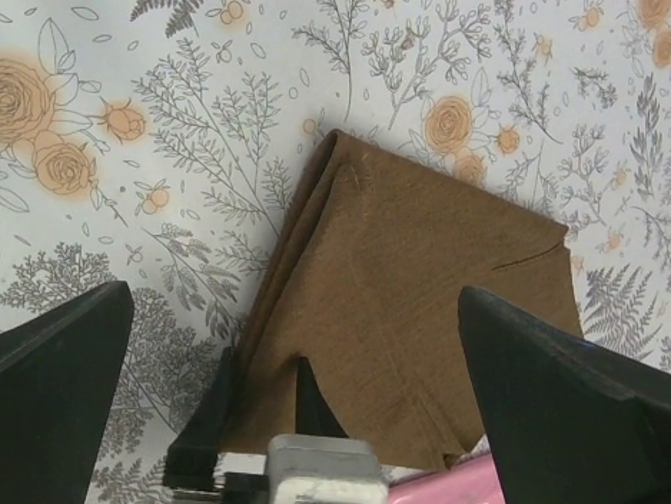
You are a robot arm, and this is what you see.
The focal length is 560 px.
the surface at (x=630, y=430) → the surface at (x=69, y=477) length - 10.0 centimetres
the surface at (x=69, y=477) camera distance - 11.0 centimetres
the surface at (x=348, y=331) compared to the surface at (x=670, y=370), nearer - the surface at (x=348, y=331)
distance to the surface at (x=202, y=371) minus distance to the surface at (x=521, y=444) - 24.3 centimetres
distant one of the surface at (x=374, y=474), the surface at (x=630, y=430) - the surface at (x=374, y=474)
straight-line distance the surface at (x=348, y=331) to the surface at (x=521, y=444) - 28.1 centimetres
